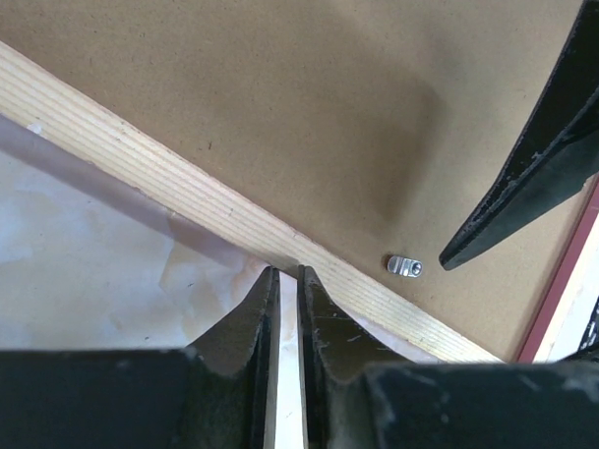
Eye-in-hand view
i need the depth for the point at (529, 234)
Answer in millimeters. Roughly 239mm.
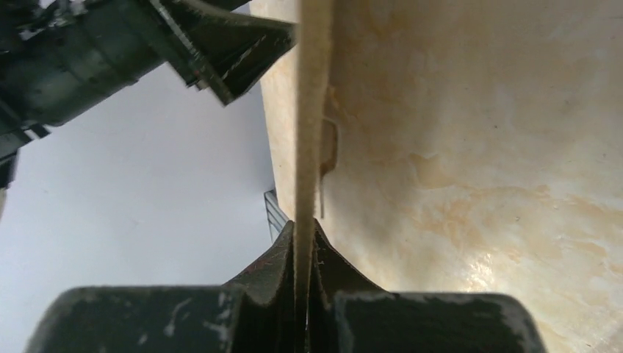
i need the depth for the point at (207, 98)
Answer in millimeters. Roughly 510mm.
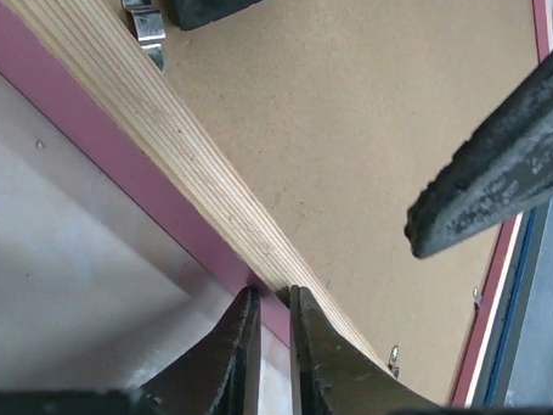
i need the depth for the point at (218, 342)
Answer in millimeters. Roughly 102mm.
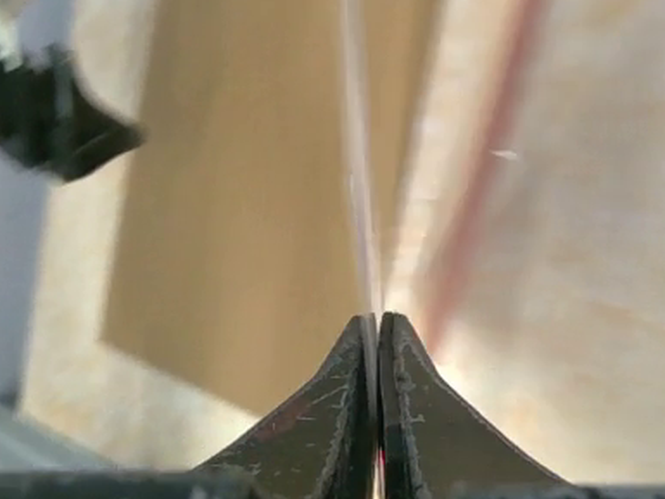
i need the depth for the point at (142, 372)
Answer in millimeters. Roughly 716mm.
